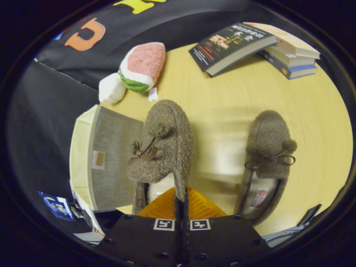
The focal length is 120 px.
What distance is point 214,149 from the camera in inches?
9.37

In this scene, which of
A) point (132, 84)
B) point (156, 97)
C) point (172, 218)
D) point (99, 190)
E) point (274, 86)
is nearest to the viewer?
point (172, 218)

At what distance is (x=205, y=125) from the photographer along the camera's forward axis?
0.868 feet

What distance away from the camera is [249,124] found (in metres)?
0.218

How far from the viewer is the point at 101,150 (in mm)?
208

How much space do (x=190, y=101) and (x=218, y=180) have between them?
0.758ft

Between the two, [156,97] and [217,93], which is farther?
[156,97]

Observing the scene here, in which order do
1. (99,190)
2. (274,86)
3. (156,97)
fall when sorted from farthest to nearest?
(156,97) > (274,86) > (99,190)

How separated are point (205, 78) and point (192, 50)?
148 millimetres

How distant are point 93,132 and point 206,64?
1.078 ft

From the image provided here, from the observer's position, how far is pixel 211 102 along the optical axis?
0.276 meters

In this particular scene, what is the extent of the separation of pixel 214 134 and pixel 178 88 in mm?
199

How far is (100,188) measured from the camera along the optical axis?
0.181 metres

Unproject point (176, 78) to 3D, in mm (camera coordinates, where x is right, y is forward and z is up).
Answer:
(-7, 361, 209)

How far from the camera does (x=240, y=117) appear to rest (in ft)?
0.763

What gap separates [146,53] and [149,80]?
0.483ft

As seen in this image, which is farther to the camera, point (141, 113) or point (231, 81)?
point (141, 113)

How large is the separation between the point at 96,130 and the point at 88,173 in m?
0.102

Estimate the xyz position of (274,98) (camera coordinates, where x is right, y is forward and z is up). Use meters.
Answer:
(0.224, 0.200, 0.096)

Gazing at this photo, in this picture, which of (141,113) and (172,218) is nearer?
(172,218)

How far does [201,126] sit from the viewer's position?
26.9cm

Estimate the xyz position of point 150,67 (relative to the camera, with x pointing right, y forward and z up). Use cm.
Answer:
(-9.4, 32.0, 24.1)

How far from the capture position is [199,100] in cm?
29.5
